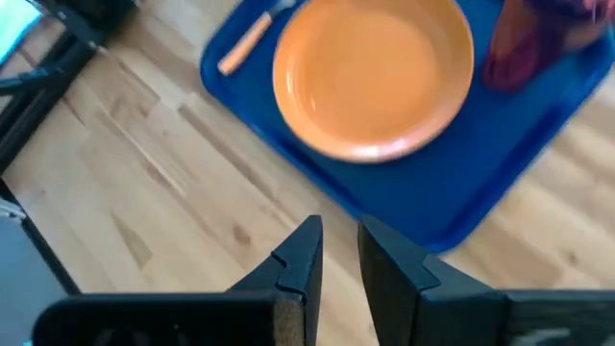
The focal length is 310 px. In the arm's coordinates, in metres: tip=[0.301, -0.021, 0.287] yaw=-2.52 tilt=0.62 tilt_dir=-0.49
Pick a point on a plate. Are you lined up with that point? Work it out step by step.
Plate: pixel (375, 59)
Spot straight below the gripper: (393, 232)
Error right in the image ≈ -0.013 m
Error up in the image ≈ 0.229 m
Image right, in the arm's axes = (cos(yaw), sin(yaw)) = (cos(-2.52), sin(-2.52)) = (-0.813, -0.582)
Image up, in the arm's axes = (-sin(yaw), cos(yaw)) = (0.582, -0.813)
Move = error right · image right + error up · image up = -0.013 · (-0.813, -0.582) + 0.229 · (0.582, -0.813) = (0.144, -0.179) m
Target = tip + move = (0.301, -0.021) + (0.144, -0.179) = (0.445, -0.200) m
Distance to move = √(0.144² + (-0.179)²) = 0.230 m
Lined up (within 0.02 m)? 0.230 ≥ 0.02, so no
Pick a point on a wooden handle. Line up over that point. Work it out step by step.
Wooden handle: pixel (235, 56)
Spot straight below the gripper: (393, 232)
Error right in the image ≈ -0.219 m
Error up in the image ≈ 0.260 m
Image right, in the arm's axes = (cos(yaw), sin(yaw)) = (cos(-2.52), sin(-2.52)) = (-0.813, -0.582)
Image up, in the arm's axes = (-sin(yaw), cos(yaw)) = (0.582, -0.813)
Move = error right · image right + error up · image up = -0.219 · (-0.813, -0.582) + 0.260 · (0.582, -0.813) = (0.329, -0.084) m
Target = tip + move = (0.301, -0.021) + (0.329, -0.084) = (0.630, -0.105) m
Distance to move = √(0.329² + (-0.084)²) = 0.340 m
Already lined up (within 0.02 m)? 0.340 ≥ 0.02, so no
